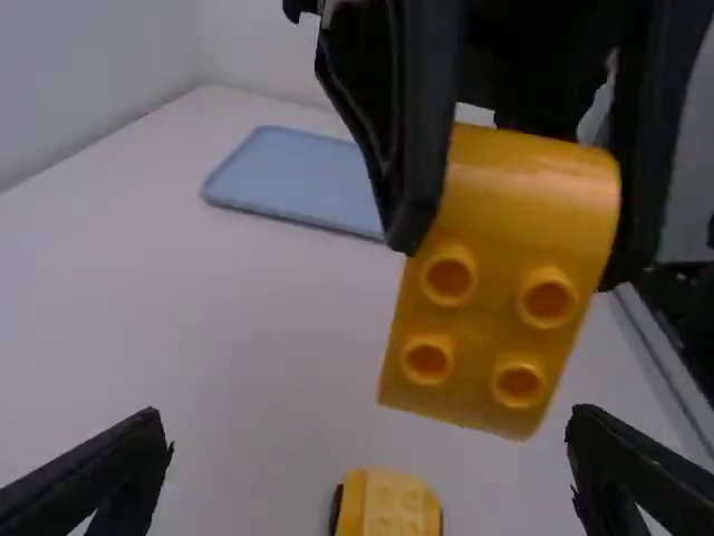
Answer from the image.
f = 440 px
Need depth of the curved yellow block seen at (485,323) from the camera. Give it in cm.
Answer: Around 7.1 centimeters
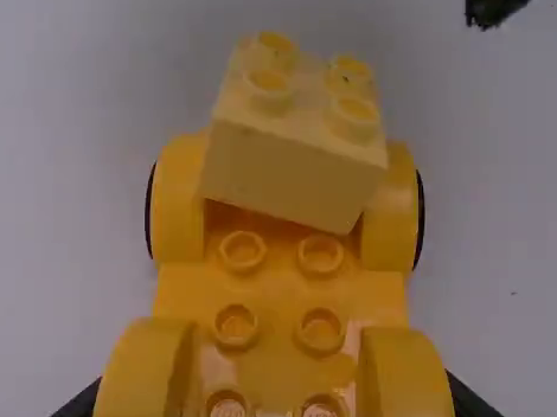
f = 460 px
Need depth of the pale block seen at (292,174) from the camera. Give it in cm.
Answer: Around 8.5 centimeters
